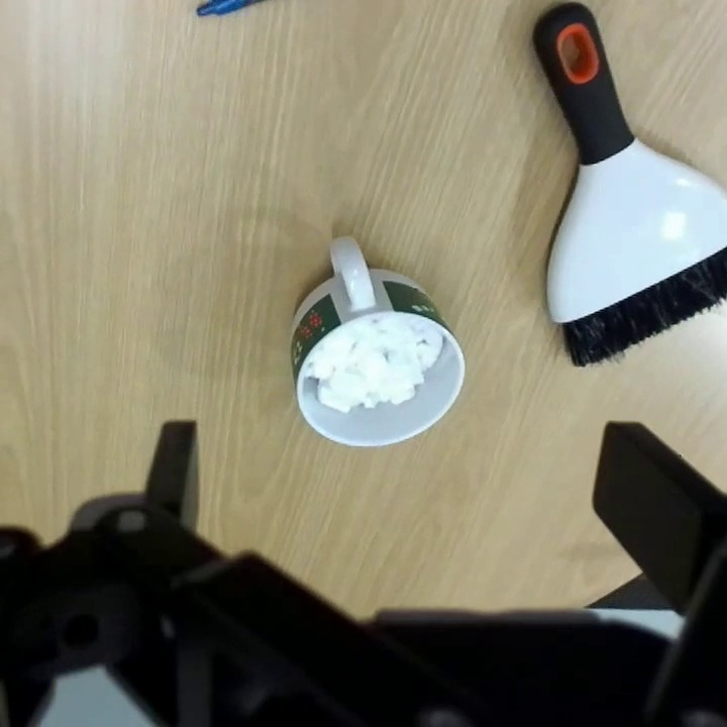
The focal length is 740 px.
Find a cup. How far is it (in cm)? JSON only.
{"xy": [359, 294], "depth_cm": 49.1}
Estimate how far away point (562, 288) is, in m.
0.572
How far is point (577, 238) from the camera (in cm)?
54.4
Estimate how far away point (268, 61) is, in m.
0.474
